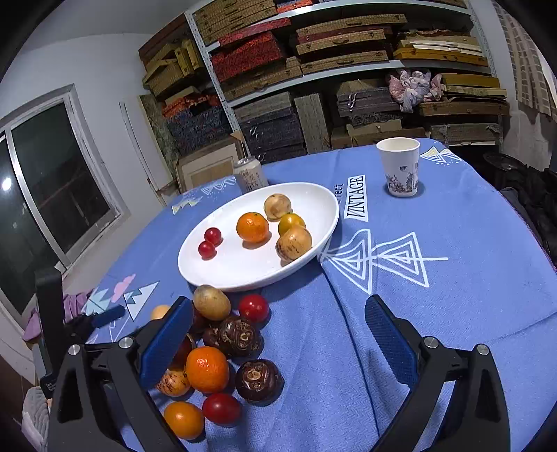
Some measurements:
Depth reading at the point at (194, 279)?
[1] 37.9 cm
[2] 25.9 cm
=> [2]
what is distance of the point at (336, 322) to the camera
[1] 2.0 cm
[2] 4.3 cm
[3] 18.7 cm
[4] 8.9 cm
=> [3]
I want the one farther from the camera, the point at (142, 131) or the point at (245, 363).
[1] the point at (142, 131)
[2] the point at (245, 363)
=> [1]
How far is the point at (230, 57) from me, looking through this camera?
[1] 173.1 cm
[2] 328.9 cm
[3] 91.1 cm
[4] 47.9 cm
=> [3]
Along the viewing direction, how far away is the point at (340, 260)?
[1] 49.5 cm
[2] 12.4 cm
[3] 24.7 cm
=> [3]
please estimate depth for the point at (326, 338)
[1] 17.6 cm
[2] 25.2 cm
=> [1]
